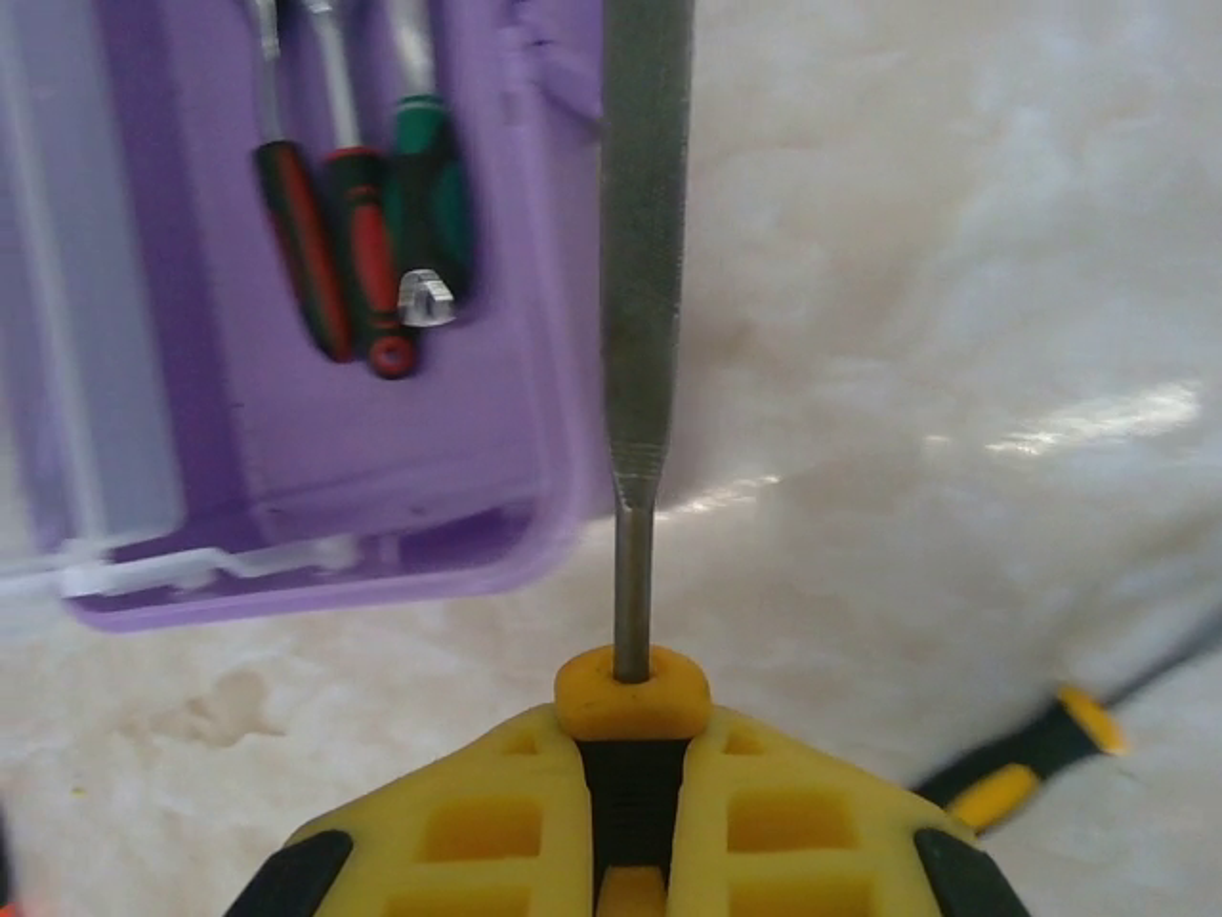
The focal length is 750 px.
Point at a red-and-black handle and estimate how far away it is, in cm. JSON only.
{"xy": [388, 344], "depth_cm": 22.0}
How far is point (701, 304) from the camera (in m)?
0.21
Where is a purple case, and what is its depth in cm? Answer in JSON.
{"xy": [329, 486], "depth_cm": 24.7}
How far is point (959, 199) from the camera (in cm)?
18.7
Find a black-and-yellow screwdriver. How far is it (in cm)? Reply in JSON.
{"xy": [995, 778], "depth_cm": 18.1}
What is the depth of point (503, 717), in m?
0.24
